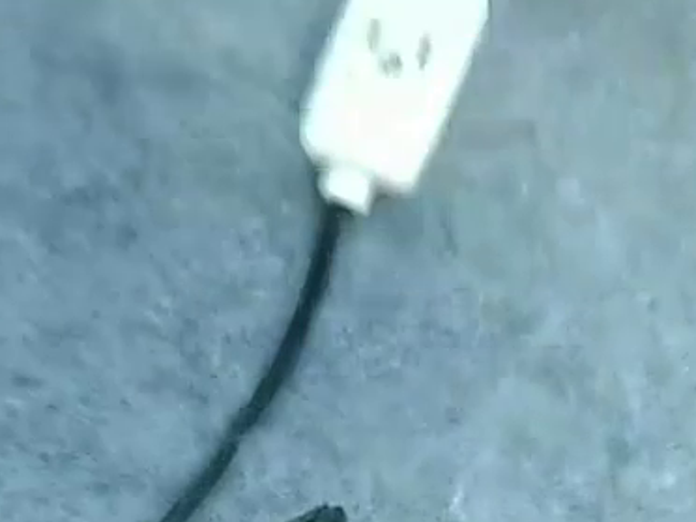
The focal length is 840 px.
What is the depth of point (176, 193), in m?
0.20
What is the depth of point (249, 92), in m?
0.20
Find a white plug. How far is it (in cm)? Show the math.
Pixel: (403, 40)
Edges: (322, 55), (452, 107)
Apparent size = sqrt((452 - 322)^2 + (107 - 55)^2) = 140 px
Physical size ≈ 3.1 cm
Distance = focal length * physical size / apparent size = 840 * 3.1 / 140 = 18.6 cm
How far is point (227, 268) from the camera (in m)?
0.20
